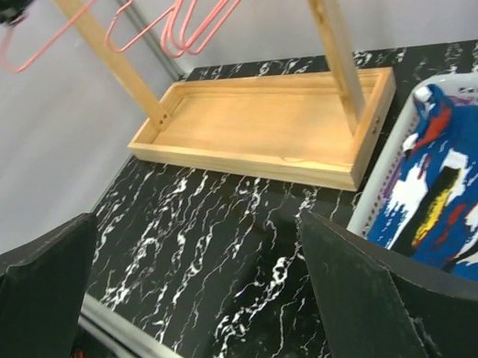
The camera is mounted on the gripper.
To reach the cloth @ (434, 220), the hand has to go right.
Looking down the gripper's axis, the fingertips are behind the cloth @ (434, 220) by 0.13 metres.
